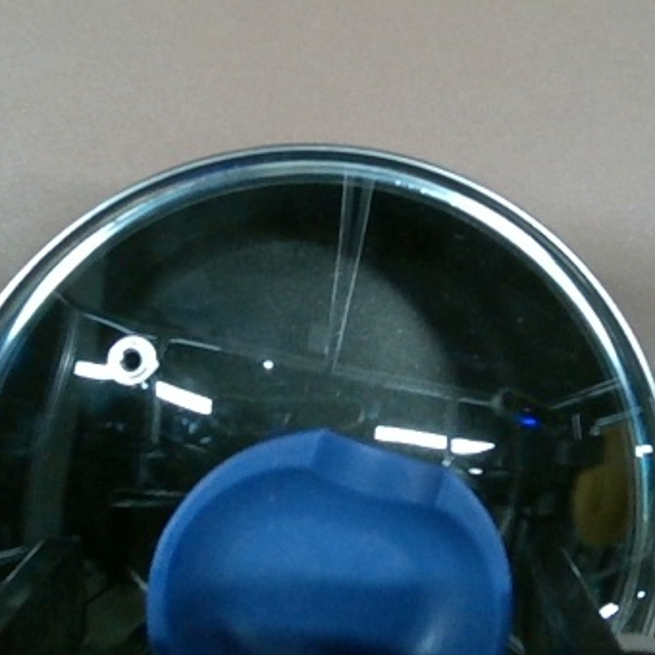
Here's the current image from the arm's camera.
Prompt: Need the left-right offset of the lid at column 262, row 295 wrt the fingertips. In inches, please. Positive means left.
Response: 0.5

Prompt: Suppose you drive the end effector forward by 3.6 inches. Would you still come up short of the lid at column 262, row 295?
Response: no

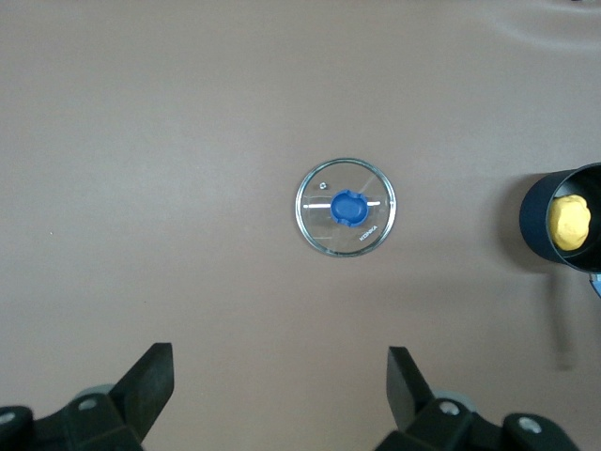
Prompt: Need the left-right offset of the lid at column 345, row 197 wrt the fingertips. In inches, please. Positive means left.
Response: -3.0

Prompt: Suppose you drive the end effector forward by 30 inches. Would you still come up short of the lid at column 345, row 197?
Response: no

